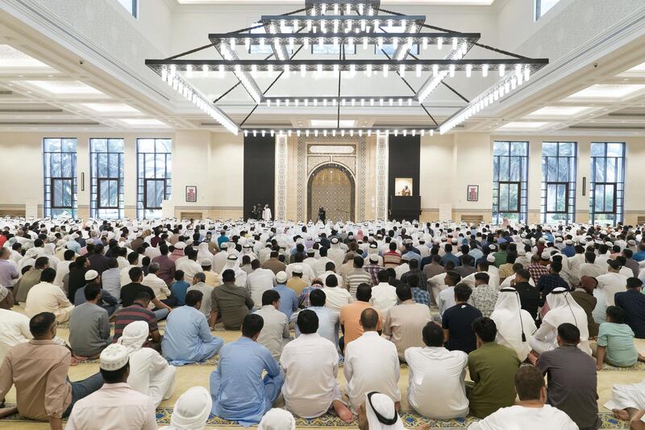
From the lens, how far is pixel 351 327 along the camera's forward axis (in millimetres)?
4227

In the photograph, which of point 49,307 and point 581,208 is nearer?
point 49,307

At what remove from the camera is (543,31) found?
12.3m

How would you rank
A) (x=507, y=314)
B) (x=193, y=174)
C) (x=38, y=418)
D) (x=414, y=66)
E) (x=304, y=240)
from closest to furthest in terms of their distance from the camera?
1. (x=38, y=418)
2. (x=507, y=314)
3. (x=414, y=66)
4. (x=304, y=240)
5. (x=193, y=174)

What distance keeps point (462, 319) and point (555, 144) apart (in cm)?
2075

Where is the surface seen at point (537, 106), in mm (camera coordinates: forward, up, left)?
(14422, 3280, -6475)

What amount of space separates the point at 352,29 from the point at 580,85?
7752mm

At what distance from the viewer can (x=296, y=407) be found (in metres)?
3.32

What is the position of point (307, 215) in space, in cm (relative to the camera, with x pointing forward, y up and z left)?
(2177, 0, 68)

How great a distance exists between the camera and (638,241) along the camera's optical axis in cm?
1120

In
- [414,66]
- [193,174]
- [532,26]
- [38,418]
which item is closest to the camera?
[38,418]

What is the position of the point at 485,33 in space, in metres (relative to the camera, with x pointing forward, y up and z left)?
(17.19, 6.52, -5.86)

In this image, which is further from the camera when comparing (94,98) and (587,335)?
(94,98)

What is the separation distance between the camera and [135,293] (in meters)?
5.09

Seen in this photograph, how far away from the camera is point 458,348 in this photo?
4121mm

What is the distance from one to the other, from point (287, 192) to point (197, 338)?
17.0 metres

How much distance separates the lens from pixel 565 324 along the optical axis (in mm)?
3109

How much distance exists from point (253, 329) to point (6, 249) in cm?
519

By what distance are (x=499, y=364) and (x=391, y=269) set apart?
110 inches

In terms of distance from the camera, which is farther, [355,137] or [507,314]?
[355,137]

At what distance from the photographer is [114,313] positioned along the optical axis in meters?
5.91

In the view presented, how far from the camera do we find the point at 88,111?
663 inches

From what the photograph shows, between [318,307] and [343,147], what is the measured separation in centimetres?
1793
